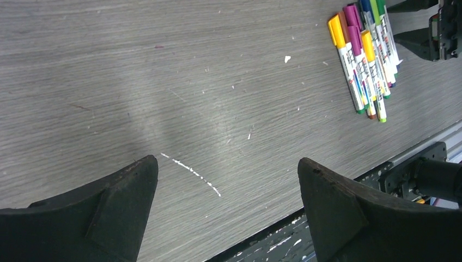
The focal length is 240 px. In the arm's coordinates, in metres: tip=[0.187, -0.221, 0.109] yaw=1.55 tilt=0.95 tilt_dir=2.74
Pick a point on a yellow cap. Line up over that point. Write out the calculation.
Yellow cap: pixel (334, 24)
Where the gripper would land: (183, 149)
Error right in the image ≈ 0.197 m
Error up in the image ≈ 0.156 m
Image right, in the arm's axes = (cos(yaw), sin(yaw)) = (cos(1.55), sin(1.55)) = (0.021, 1.000)
Image up, in the arm's axes = (-sin(yaw), cos(yaw)) = (-1.000, 0.021)
Move = error right * image right + error up * image up = 0.197 * (0.021, 1.000) + 0.156 * (-1.000, 0.021) = (-0.152, 0.200) m
New position = tip + move = (0.187, -0.221) + (-0.152, 0.200) = (0.035, -0.021) m
Length of the move = sqrt((-0.152)^2 + 0.200^2) = 0.251 m
Already lined up (within 0.02 m)? 0.251 >= 0.02, so no
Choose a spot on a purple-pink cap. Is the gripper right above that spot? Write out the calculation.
Purple-pink cap: pixel (353, 30)
Where the gripper would land: (183, 149)
Error right in the image ≈ 0.226 m
Error up in the image ≈ 0.152 m
Image right, in the arm's axes = (cos(yaw), sin(yaw)) = (cos(1.55), sin(1.55)) = (0.021, 1.000)
Image up, in the arm's axes = (-sin(yaw), cos(yaw)) = (-1.000, 0.021)
Move = error right * image right + error up * image up = 0.226 * (0.021, 1.000) + 0.152 * (-1.000, 0.021) = (-0.147, 0.229) m
New position = tip + move = (0.187, -0.221) + (-0.147, 0.229) = (0.040, 0.008) m
Length of the move = sqrt((-0.147)^2 + 0.229^2) = 0.272 m
Lined up (within 0.02 m)? 0.272 >= 0.02, so no
